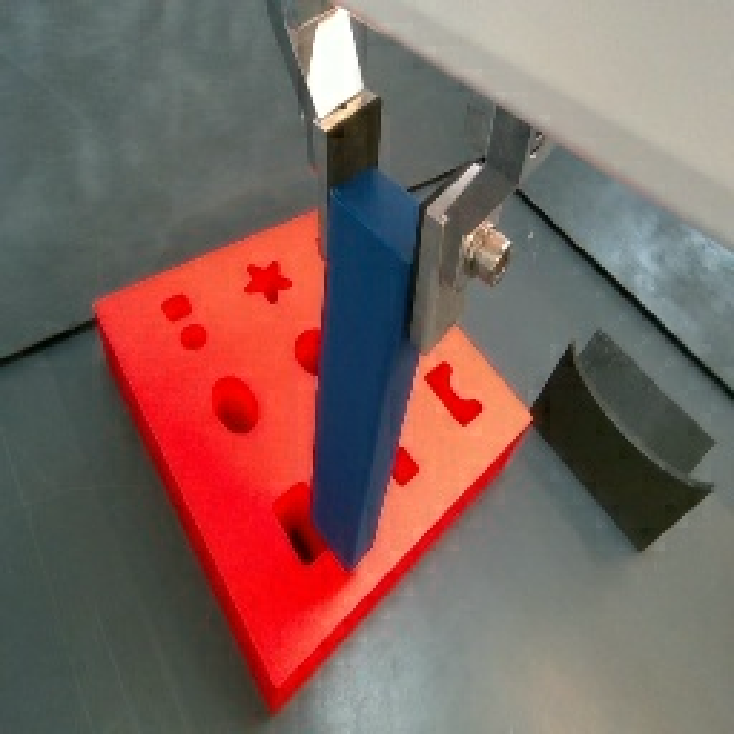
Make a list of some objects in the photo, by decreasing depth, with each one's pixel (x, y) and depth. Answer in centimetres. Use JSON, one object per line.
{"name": "black curved block", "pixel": [626, 442], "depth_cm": 33.8}
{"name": "red shape sorter block", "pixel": [213, 359], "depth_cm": 30.5}

